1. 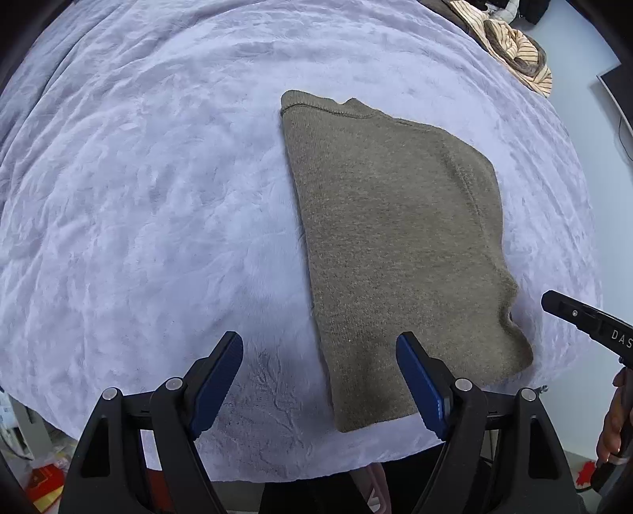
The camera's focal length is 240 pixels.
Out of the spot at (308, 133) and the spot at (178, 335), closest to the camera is the spot at (178, 335).
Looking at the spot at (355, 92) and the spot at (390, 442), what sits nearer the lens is the spot at (390, 442).
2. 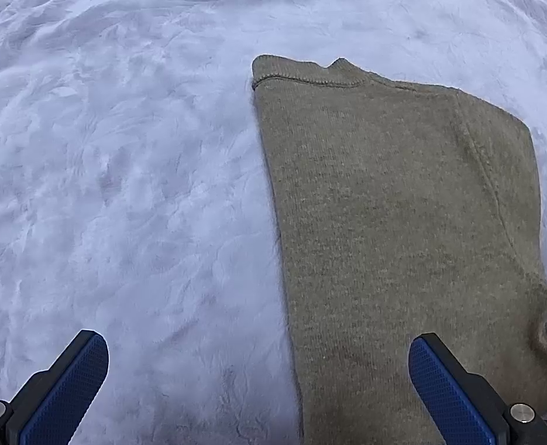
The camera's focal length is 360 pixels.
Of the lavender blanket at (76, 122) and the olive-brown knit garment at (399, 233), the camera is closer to the olive-brown knit garment.
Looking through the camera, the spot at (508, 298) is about 8.8 inches away.
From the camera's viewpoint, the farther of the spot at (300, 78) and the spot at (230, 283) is the spot at (300, 78).
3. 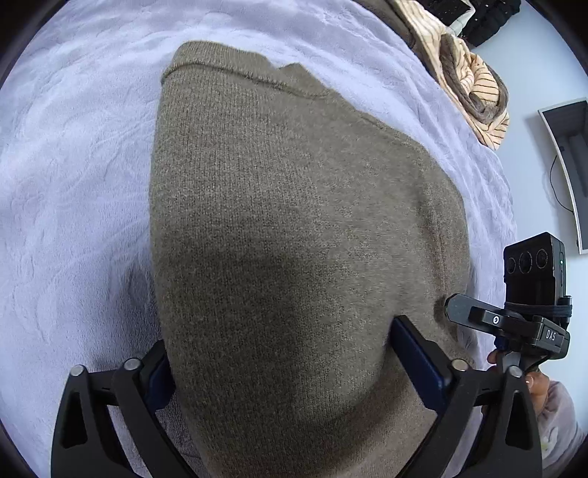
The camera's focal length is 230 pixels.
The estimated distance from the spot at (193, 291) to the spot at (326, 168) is 3.2 inches.
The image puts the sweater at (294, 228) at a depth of 3.4 inches.
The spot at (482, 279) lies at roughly 9.4 inches from the camera.
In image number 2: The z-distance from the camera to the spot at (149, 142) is 11.6 inches.
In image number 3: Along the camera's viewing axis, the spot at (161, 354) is 2.9 inches out.
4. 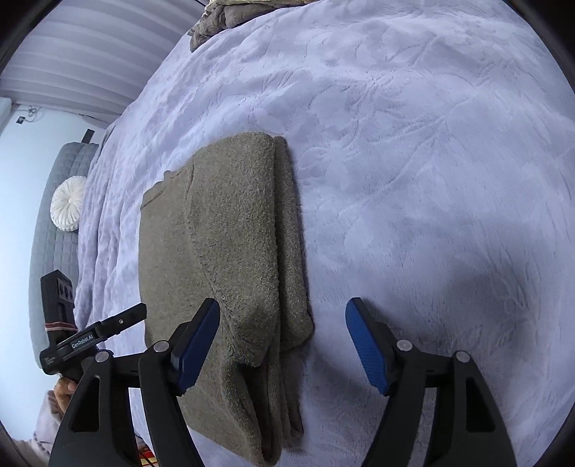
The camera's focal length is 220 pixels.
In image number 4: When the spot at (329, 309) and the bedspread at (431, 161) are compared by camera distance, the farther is the spot at (329, 309).
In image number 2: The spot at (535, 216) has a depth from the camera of 9.6 inches.
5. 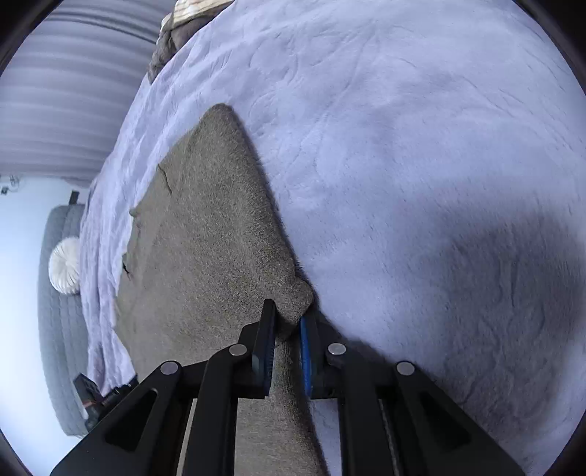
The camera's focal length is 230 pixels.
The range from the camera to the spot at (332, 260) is 3.5 inches.
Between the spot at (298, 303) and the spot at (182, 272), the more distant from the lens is the spot at (182, 272).
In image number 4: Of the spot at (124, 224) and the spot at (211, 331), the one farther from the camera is the spot at (124, 224).
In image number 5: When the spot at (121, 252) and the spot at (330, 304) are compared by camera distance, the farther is the spot at (121, 252).
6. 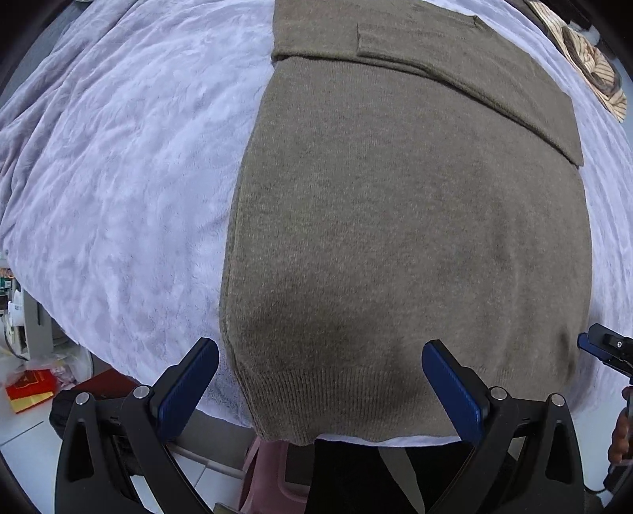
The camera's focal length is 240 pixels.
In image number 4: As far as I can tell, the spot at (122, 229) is 17.3 inches from the camera.
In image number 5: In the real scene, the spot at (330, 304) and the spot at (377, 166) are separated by 2.3 inches, point to point.
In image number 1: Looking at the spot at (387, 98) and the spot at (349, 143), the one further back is the spot at (387, 98).
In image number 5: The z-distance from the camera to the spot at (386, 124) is 2.8 inches.
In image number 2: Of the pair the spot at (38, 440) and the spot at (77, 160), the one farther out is the spot at (77, 160).
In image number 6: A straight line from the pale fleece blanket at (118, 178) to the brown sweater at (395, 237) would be 11.0 inches long.
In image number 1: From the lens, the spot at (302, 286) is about 7.8 inches away.
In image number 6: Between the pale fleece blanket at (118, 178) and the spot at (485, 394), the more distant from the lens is the pale fleece blanket at (118, 178).
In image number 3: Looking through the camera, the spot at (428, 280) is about 5.4 inches away.
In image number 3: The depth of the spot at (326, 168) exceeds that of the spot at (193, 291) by 1.5 inches.
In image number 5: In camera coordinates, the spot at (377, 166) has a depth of 2.9 inches.
